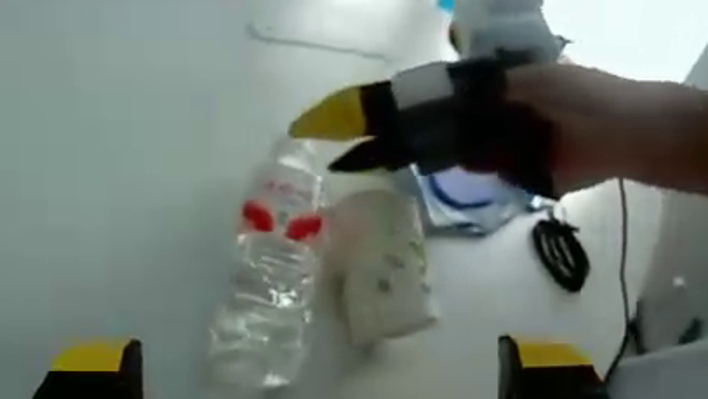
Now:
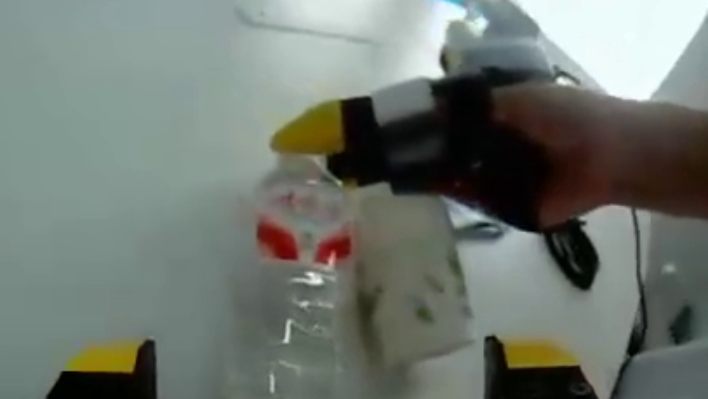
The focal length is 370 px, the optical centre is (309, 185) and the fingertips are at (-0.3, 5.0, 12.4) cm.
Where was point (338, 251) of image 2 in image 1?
[311, 231]
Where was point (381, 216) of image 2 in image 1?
[359, 210]
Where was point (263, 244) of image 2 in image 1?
[246, 222]
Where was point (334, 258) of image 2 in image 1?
[309, 238]
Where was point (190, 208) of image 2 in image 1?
[194, 200]
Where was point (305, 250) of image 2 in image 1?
[280, 226]
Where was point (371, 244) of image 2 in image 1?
[346, 232]
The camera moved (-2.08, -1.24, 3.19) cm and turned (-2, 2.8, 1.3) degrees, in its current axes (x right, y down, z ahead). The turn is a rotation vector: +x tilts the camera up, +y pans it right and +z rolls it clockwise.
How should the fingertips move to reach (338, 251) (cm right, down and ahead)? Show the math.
In image 1: (311, 231)
Lens distortion: small
Corrected for the turn = (311, 231) rotated by (2, -2.8, -1.3) degrees = (294, 218)
Disparity in x = 294 − 338 = -44 px
Pixels from centre = 294 − 309 = -15 px
Depth = (focal length × move right − pixels from centre × move ahead) / disparity = (370 × (-2.08) − (-15) × 3.19) / (-44) = (-769.6 − (-47.85)) / (-44) = -721.75 / (-44) = 16.4 cm
Right of the camera = (x − centre x) × depth / focal length = (338 − 309) × 16.4 / 370 = 1.3 cm
Down from the camera = (y − centre y) × depth / focal length = (251 − 185) × 16.4 / 370 = 2.9 cm
From the fingertips = (right, down, depth) − fingertips = (1.3, 2.9, 16.4) − (-0.3, 5.0, 12.4) = (1.6, -2.1, 4.0) cm
Between the fingers? no
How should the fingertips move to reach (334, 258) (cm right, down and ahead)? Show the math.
In image 1: (309, 238)
Lens distortion: small
Corrected for the turn = (309, 238) rotated by (2, -2.8, -1.3) degrees = (292, 225)
Disparity in x = 292 − 334 = -42 px
Pixels from centre = 292 − 309 = -17 px
Depth = (focal length × move right − pixels from centre × move ahead) / disparity = (370 × (-2.08) − (-17) × 3.19) / (-42) = (-769.6 − (-54.23)) / (-42) = -715.37 / (-42) = 17.0 cm
Right of the camera = (x − centre x) × depth / focal length = (334 − 309) × 17.0 / 370 = 1.1 cm
Down from the camera = (y − centre y) × depth / focal length = (258 − 185) × 17.0 / 370 = 3.4 cm
From the fingertips = (right, down, depth) − fingertips = (1.1, 3.4, 17.0) − (-0.3, 5.0, 12.4) = (1.4, -1.6, 4.6) cm
Between the fingers? no
